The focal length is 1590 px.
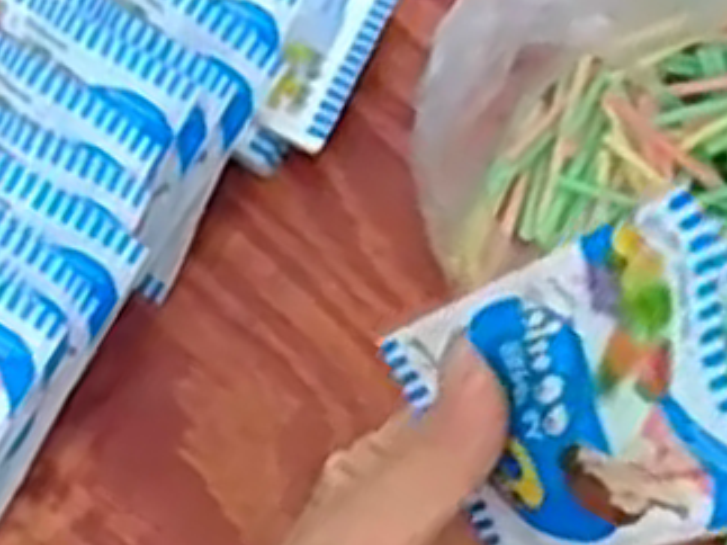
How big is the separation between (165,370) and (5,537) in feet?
0.225

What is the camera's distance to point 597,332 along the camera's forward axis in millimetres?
323

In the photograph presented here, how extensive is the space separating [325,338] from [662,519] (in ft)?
0.564

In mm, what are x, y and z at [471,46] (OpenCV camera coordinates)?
(28, -59, 420)

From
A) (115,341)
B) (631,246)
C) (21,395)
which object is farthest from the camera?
(115,341)

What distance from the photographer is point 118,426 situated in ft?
1.543

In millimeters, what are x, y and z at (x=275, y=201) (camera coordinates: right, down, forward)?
(-27, -22, 495)

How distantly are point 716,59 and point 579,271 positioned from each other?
0.656 feet

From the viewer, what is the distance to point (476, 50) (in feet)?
1.378

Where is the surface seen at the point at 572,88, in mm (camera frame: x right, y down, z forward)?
(65, -57, 505)

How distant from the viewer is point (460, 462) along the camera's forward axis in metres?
0.346

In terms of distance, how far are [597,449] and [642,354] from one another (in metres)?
0.025

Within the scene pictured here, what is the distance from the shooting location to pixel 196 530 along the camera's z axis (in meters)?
0.460

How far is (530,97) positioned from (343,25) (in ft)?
0.208

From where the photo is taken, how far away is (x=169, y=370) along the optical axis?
1.564 ft

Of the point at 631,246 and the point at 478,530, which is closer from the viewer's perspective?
the point at 631,246

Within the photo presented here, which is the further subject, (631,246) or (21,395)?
(21,395)

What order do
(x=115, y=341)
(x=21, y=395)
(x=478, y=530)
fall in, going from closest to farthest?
(x=478, y=530)
(x=21, y=395)
(x=115, y=341)

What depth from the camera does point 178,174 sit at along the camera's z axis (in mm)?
462

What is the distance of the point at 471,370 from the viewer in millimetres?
342

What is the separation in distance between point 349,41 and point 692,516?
21.8cm

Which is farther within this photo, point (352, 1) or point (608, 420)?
point (352, 1)

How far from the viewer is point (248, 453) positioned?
46.8 cm
